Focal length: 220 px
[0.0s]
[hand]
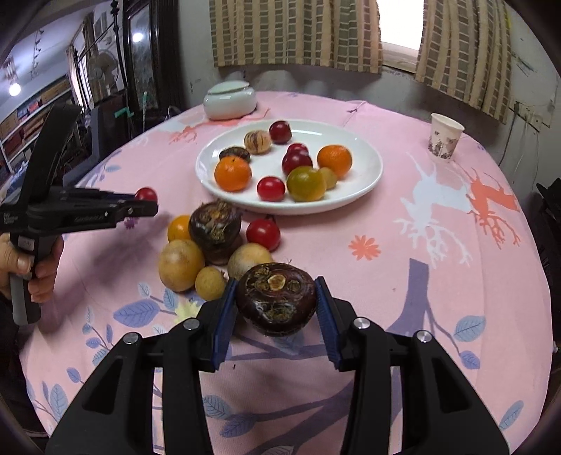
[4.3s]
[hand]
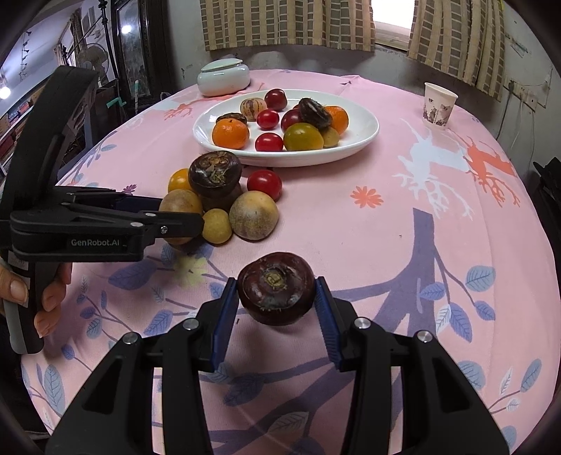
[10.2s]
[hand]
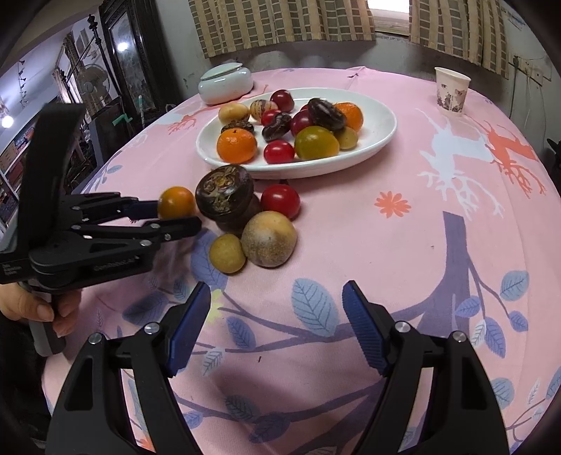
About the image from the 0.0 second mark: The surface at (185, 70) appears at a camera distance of 113.6 cm.
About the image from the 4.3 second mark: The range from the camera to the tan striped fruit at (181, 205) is 15.3 cm.
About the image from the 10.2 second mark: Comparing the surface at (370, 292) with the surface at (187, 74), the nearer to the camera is the surface at (370, 292).
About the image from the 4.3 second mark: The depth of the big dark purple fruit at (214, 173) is 15.6 cm.
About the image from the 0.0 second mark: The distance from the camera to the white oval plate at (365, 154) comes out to 29.1 cm.
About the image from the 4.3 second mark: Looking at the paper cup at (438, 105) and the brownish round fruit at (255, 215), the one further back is the paper cup.
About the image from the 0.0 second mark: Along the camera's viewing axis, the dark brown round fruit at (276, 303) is 9.9 cm out.
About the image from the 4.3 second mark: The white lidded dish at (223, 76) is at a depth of 40.7 cm.
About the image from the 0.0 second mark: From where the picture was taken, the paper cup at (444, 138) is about 28.1 cm away.
